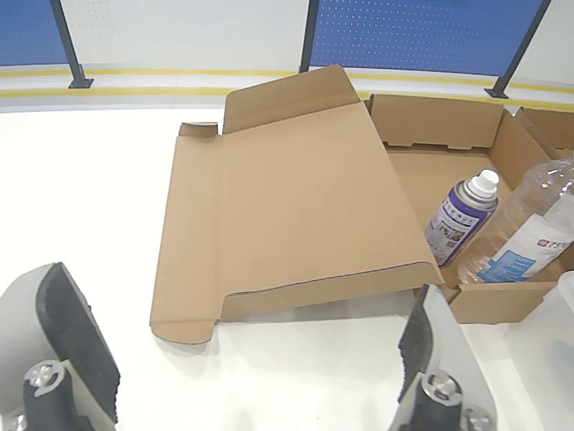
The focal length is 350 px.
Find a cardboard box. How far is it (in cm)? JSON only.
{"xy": [289, 209], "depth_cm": 38.2}
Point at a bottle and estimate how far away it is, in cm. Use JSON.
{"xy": [560, 199], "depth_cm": 27.1}
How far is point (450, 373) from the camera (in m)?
0.087
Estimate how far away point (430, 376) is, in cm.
8.4
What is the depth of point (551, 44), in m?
2.070
